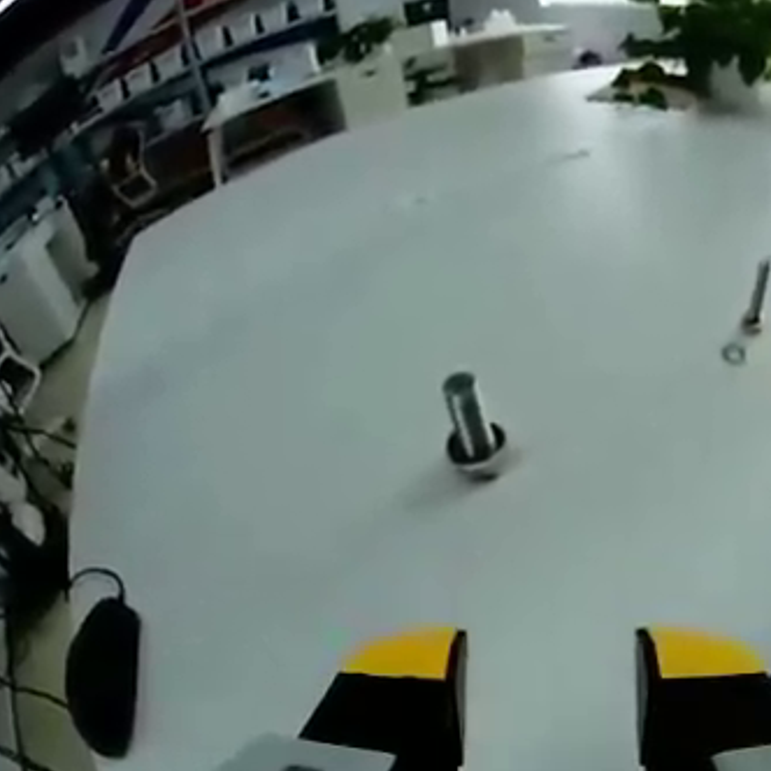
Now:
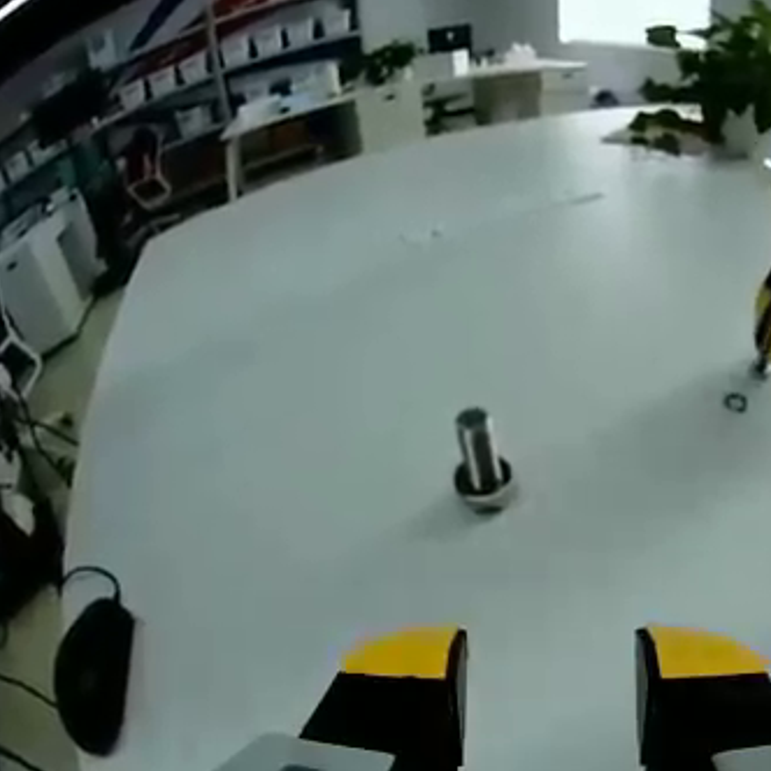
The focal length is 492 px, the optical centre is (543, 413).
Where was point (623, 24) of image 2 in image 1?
out of view
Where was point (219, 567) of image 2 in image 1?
[218, 558]
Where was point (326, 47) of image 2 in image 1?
[301, 29]
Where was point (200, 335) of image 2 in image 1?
[189, 326]
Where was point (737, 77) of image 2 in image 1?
[721, 30]
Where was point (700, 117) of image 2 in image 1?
[684, 70]
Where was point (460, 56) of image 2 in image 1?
[439, 27]
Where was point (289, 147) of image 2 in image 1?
[271, 131]
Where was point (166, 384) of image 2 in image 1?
[157, 378]
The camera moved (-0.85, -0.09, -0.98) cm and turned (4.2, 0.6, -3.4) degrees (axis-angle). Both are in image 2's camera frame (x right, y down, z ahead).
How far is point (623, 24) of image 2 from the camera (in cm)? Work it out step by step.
In image 1: out of view, so can't triangulate
Estimated depth: about 279.1 cm
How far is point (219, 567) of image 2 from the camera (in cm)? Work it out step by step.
In image 1: (218, 558)
Lens distortion: too large to triangulate
Estimated depth: about 26.5 cm
